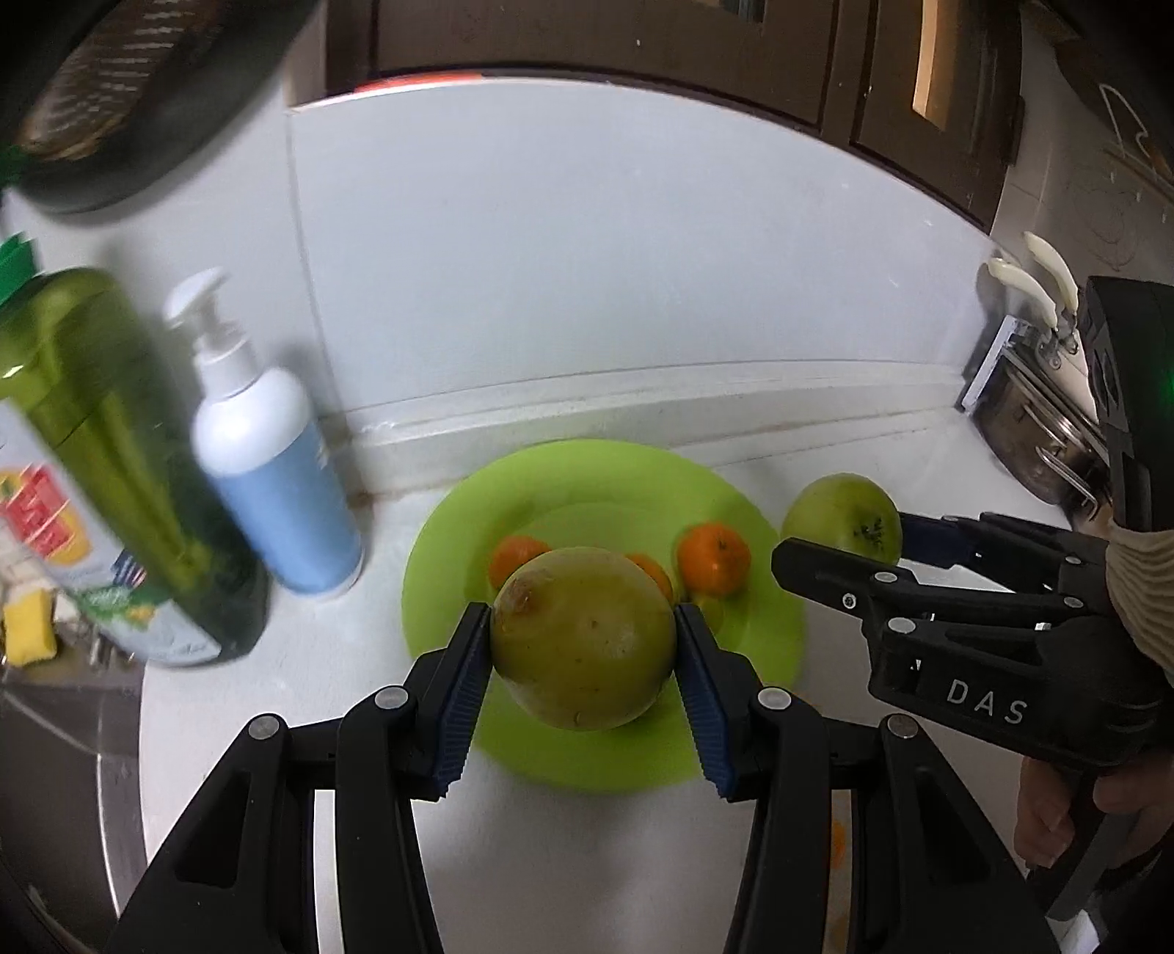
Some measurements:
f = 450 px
### Suppose the gripper picks items starting from the bottom of the frame and working up. Which of the yellow-green fruit at 580,634 or the white-and-blue pump bottle at 258,445 does it pick first?
The yellow-green fruit.

### A laser rangefinder at the camera fires one pulse that strikes both the yellow-green fruit at 580,634 and the orange at 711,555. Does the reflection off the yellow-green fruit at 580,634 come back later?
No.

### Does moving the yellow-green fruit at 580,634 a short way to the right in the image take it farther from the white-and-blue pump bottle at 258,445?
Yes.

### Which side of the white-and-blue pump bottle at 258,445, right or left in the camera view, faces away from the yellow-green fruit at 580,634?
Left.

